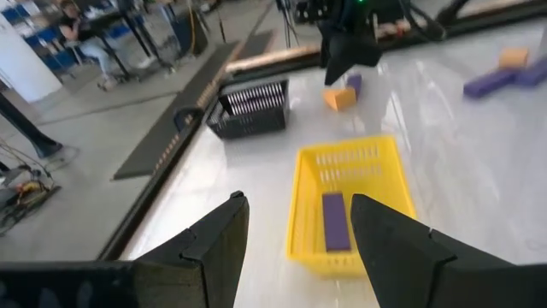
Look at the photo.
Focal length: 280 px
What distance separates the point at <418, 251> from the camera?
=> 64 mm
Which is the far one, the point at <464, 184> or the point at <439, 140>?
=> The point at <439, 140>
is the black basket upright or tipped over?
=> upright
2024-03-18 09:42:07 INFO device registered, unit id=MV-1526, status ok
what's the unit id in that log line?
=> the unit id is MV-1526.
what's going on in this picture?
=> a gripper is over a pale tabletop with a yellow basket, a black basket and some purple and orange blocks, and someone is sitting in the background of what looks like a workshop or lab.
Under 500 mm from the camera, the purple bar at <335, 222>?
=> Yep
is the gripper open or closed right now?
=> the gripper is open.
